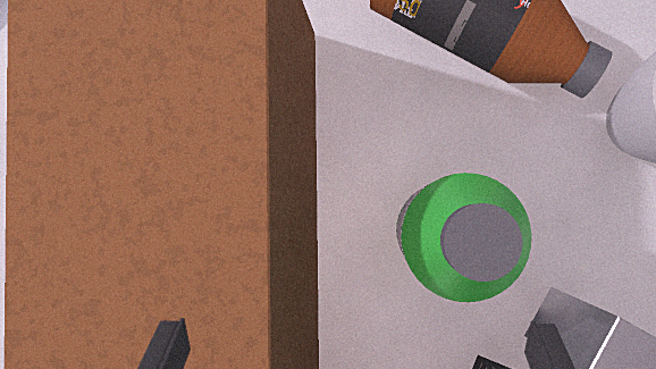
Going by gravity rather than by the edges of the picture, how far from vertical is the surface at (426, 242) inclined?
32 degrees.
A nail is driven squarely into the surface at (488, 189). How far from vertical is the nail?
58 degrees.
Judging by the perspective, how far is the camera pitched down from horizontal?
84 degrees.
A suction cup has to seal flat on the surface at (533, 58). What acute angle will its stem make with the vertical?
46 degrees.
